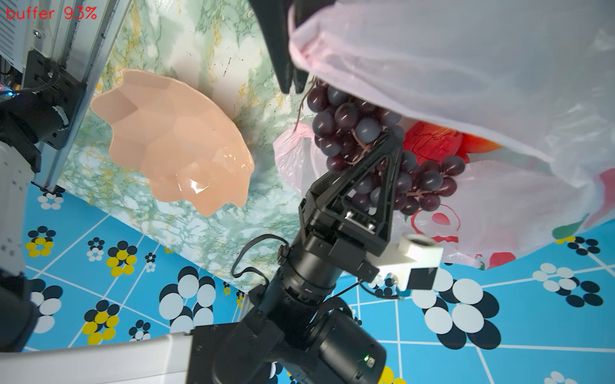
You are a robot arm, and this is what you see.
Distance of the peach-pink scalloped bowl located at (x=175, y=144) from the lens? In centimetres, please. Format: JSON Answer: {"result_cm": 40.2}
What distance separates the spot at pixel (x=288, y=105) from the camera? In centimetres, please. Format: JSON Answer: {"result_cm": 33.2}
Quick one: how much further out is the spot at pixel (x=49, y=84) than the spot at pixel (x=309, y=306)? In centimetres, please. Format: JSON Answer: {"result_cm": 13.5}
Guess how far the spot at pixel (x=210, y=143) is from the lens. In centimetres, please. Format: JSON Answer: {"result_cm": 39.4}
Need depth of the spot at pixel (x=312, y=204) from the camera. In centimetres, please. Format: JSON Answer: {"result_cm": 18.3}
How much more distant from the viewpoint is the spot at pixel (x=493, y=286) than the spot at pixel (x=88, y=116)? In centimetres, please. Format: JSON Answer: {"result_cm": 7.6}
